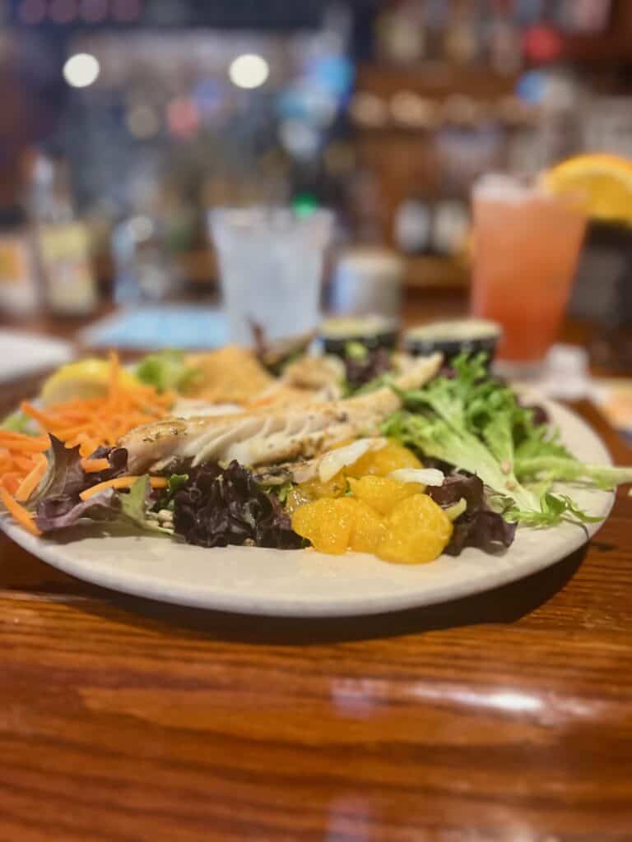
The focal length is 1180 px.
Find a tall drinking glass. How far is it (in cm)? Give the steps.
Location: (522, 266)
Endpoints: (518, 181), (527, 372)
Size in the image = √((527 − 518)² + (372 − 181)²) = 191 px
Physical size ≈ 14.1 cm
Distance from the camera = focal length × physical size ÷ size in the image = 1180 × 14.1 ÷ 191 = 87.1 cm
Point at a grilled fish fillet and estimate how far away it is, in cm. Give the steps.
Location: (268, 429)
Endpoints: (129, 457), (437, 369)
Size in the image = √((437 − 129)² + (457 − 369)²) = 320 px
Physical size ≈ 16.2 cm
Distance from the camera = focal length × physical size ÷ size in the image = 1180 × 16.2 ÷ 320 = 59.7 cm
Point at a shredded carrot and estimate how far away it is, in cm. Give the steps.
Location: (120, 485)
Endpoints: (79, 494), (165, 478)
Size in the image = √((165 − 79)² + (494 − 478)²) = 87 px
Physical size ≈ 4.1 cm
Distance from the camera = focal length × physical size ÷ size in the image = 1180 × 4.1 ÷ 87 = 55.6 cm
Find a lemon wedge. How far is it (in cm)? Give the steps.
Location: (81, 381)
Endpoints: (41, 390), (128, 372)
Size in the image = √((128 − 41)² + (390 − 372)²) = 89 px
Physical size ≈ 5.1 cm
Distance from the camera = focal length × physical size ÷ size in the image = 1180 × 5.1 ÷ 89 = 67.6 cm
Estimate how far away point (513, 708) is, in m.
0.49
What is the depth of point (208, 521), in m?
0.54
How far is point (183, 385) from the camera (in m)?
0.73
